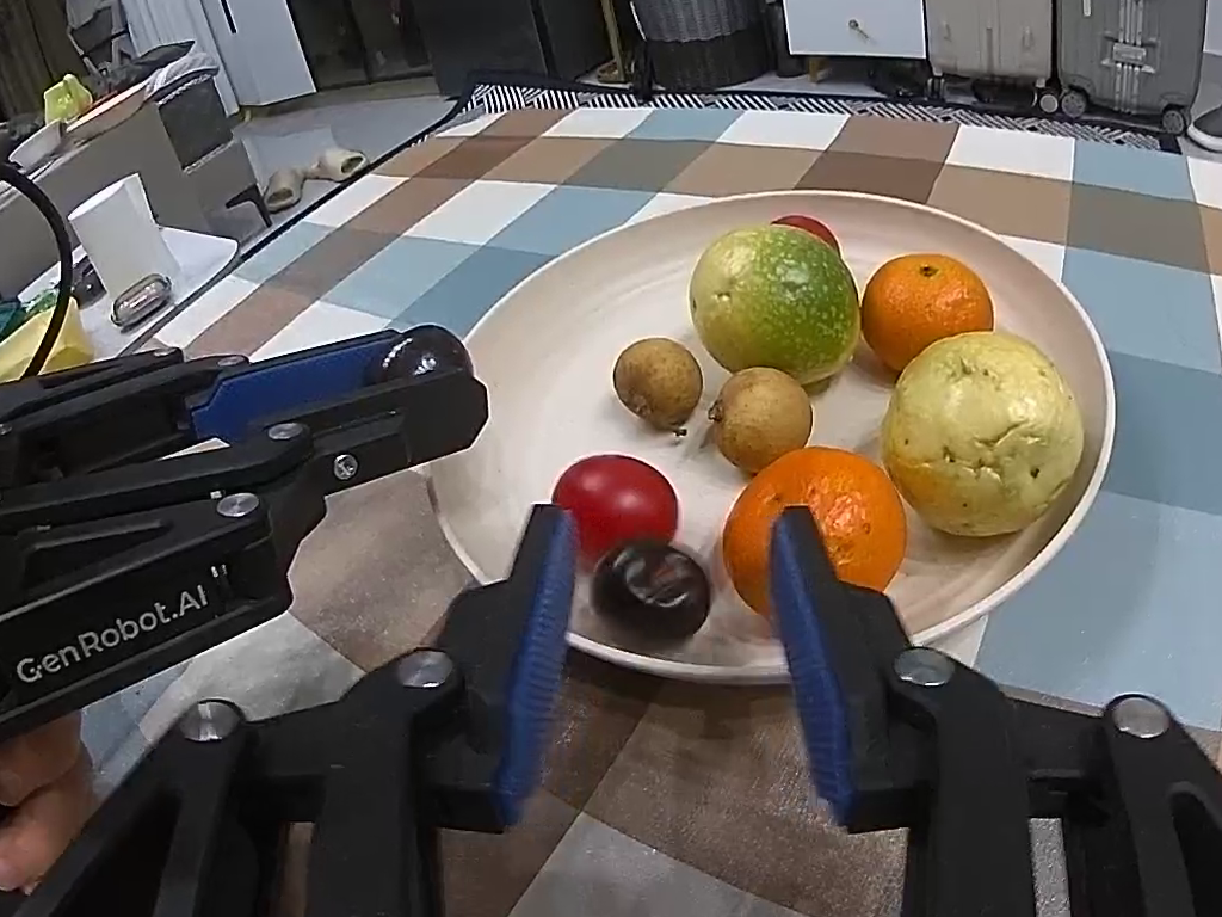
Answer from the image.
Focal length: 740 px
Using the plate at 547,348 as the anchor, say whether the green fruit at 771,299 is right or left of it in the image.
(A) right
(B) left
(A) right
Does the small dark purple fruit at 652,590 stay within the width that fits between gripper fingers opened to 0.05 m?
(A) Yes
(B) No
(A) Yes
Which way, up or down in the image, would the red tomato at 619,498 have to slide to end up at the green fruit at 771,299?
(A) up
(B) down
(A) up
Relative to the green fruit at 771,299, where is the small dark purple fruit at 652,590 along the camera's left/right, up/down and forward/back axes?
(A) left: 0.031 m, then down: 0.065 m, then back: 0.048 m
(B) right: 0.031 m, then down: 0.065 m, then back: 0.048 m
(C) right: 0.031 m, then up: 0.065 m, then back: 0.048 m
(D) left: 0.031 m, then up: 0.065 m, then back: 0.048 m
(A) left: 0.031 m, then down: 0.065 m, then back: 0.048 m
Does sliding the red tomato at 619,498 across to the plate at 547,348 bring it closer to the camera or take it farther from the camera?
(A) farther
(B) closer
(A) farther
